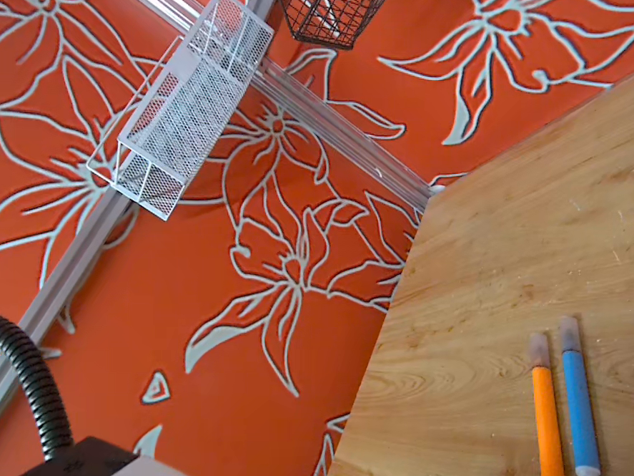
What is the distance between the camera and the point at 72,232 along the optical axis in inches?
25.33

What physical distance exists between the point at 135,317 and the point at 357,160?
17.49 inches

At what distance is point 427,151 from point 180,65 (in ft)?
1.346

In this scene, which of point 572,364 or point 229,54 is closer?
point 572,364

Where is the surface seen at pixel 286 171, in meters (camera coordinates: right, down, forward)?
(-0.050, -0.099, 0.803)

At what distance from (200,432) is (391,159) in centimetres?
52.5

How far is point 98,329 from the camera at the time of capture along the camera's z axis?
622 millimetres

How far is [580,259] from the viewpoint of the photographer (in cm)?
44.9

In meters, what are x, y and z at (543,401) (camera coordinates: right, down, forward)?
(0.184, 0.125, 0.378)

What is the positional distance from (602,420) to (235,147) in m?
0.609

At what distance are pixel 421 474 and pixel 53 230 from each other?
0.534 metres

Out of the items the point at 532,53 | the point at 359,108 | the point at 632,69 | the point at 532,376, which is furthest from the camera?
the point at 359,108

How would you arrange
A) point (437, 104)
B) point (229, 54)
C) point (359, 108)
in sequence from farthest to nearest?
point (359, 108) → point (437, 104) → point (229, 54)

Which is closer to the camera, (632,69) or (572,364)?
(572,364)

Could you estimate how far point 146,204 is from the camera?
0.654 meters

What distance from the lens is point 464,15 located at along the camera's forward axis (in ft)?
2.002

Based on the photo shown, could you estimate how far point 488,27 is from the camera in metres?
0.608

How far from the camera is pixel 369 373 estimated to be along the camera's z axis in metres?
0.695

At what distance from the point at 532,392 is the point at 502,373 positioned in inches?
1.79

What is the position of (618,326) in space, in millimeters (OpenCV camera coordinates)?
(237, 66, 371)

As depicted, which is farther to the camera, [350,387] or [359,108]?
[359,108]

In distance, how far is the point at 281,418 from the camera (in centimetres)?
68.6

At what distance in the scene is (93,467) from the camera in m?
0.133
